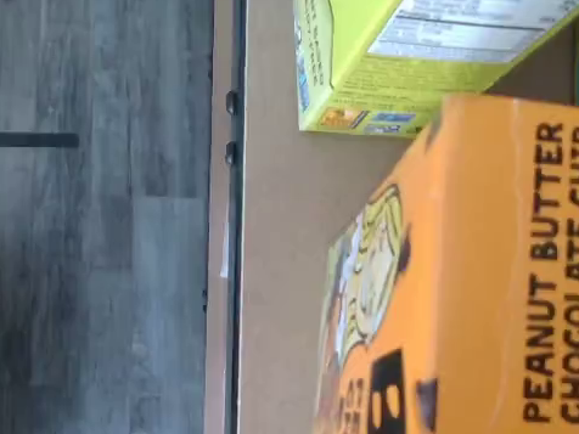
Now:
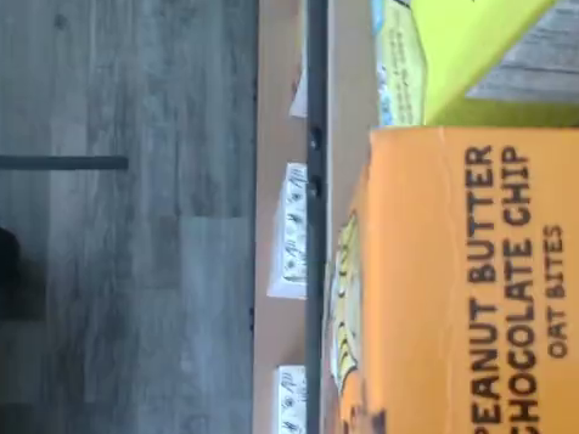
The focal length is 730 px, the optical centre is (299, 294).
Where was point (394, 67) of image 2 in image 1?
[308, 25]
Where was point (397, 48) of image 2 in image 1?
[309, 3]
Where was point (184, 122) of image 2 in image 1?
[137, 98]
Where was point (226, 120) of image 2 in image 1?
[181, 98]
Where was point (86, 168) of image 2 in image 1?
[34, 145]
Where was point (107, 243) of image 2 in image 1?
[56, 222]
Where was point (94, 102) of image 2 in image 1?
[43, 77]
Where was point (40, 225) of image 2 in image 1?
out of view
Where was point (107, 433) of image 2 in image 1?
[55, 416]
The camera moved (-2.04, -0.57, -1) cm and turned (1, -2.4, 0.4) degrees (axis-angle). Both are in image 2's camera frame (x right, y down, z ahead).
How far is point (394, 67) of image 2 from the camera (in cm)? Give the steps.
Same point in image 1: (308, 25)
Lens distortion: small
With the camera's turn undone = (308, 25) rotated by (-1, 2.4, -0.4) degrees = (337, 39)
Parallax in x = 337 - 394 = -57 px
Pixels from centre = 337 - 299 = 38 px
Depth = (focal length * move right - pixels from centre * move ahead) / parallax = (730 * (-2.04) - 38 * (-1)) / (-57) = (-1489.2 - (-38)) / (-57) = -1451.2 / (-57) = 25.5 cm
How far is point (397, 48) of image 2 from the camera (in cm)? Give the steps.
Same point in image 1: (309, 3)
Lens distortion: small
With the camera's turn undone = (309, 3) rotated by (-1, 2.4, -0.4) degrees = (337, 17)
Parallax in x = 337 - 397 = -60 px
Pixels from centre = 337 - 299 = 38 px
Depth = (focal length * move right - pixels from centre * move ahead) / parallax = (730 * (-2.04) - 38 * (-1)) / (-60) = (-1489.2 - (-38)) / (-60) = -1451.2 / (-60) = 24.2 cm
